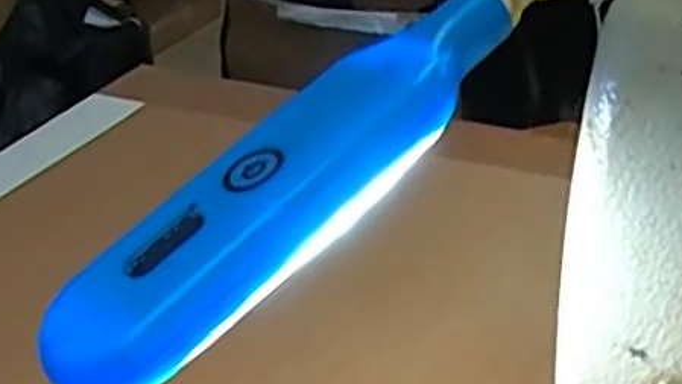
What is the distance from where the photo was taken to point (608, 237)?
0.163 meters

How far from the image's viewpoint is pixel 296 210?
0.143 m

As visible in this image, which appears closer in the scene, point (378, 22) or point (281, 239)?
point (281, 239)

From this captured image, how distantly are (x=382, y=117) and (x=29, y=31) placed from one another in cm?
134.1

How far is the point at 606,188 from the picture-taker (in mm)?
159

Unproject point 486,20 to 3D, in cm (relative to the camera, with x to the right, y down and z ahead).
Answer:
(2.7, -3.2, 16.8)

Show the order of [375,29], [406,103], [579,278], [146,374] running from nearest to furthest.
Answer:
[146,374] < [406,103] < [579,278] < [375,29]

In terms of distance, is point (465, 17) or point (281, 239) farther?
point (465, 17)

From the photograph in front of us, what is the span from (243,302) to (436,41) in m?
0.060

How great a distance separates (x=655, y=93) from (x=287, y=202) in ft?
0.202

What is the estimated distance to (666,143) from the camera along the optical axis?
0.491ft

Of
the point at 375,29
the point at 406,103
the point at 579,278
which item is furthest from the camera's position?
the point at 375,29

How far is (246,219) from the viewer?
14.0cm

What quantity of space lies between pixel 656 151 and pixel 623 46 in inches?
0.71

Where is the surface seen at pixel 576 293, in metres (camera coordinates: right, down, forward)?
(0.045, 0.019, 0.175)

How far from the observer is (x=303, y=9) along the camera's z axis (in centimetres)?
134.4

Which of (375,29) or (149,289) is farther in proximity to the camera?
(375,29)

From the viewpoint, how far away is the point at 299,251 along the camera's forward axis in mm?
144

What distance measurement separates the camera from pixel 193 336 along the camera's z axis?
0.133 meters

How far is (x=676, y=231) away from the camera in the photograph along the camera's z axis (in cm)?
15.5

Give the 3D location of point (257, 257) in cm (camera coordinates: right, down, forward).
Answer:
(-1.3, 1.0, 14.0)
